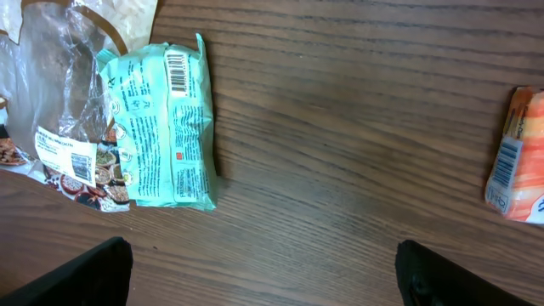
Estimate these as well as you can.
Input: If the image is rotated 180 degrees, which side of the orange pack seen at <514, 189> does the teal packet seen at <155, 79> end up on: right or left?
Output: right
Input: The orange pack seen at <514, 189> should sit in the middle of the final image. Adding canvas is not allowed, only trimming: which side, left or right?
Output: left
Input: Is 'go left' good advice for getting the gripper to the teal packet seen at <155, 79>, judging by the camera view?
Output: yes
